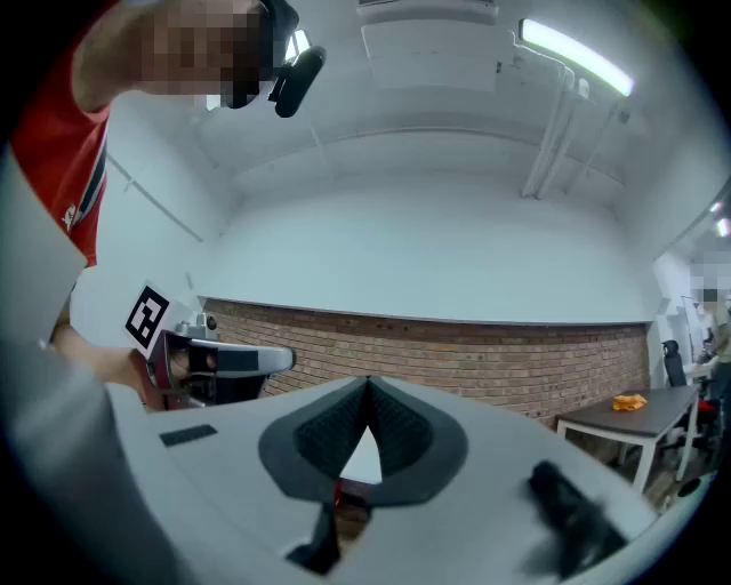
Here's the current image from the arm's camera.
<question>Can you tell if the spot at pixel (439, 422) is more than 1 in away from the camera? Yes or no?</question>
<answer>Yes</answer>
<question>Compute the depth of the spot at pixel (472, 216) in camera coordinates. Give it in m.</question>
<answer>1.342 m</answer>
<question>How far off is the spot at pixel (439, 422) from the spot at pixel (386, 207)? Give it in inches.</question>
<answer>68.5 in</answer>
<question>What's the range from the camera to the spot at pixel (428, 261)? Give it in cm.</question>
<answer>125.1 cm</answer>
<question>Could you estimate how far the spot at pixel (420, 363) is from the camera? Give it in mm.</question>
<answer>1107 mm</answer>
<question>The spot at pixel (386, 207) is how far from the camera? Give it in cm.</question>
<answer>155.8 cm</answer>
